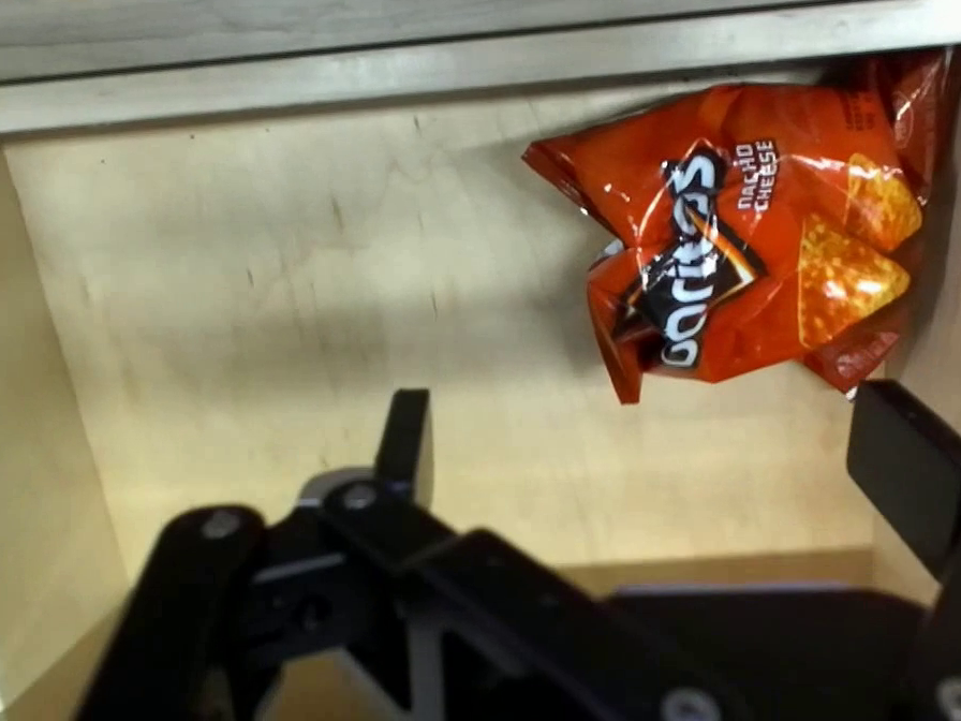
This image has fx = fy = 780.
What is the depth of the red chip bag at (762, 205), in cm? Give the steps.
True span ≈ 9.5 cm
Edges: (740, 83), (791, 361)
Apparent span = √((791 - 740)² + (361 - 83)²) = 283 px
Depth = focal length × true span / apparent span = 780 × 9.5 / 283 = 26.2 cm
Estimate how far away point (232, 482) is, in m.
0.349
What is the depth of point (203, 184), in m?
0.305
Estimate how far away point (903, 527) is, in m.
0.140
